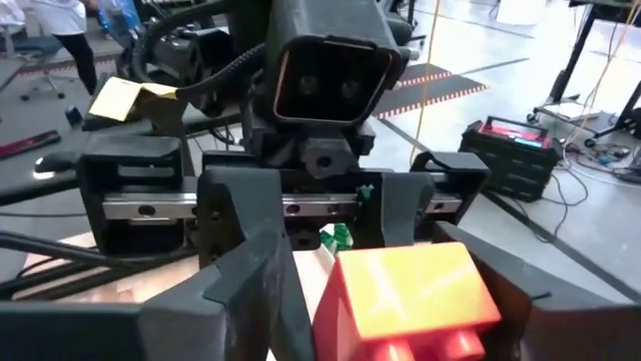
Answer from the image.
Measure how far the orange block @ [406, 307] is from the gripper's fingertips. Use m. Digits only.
0.042
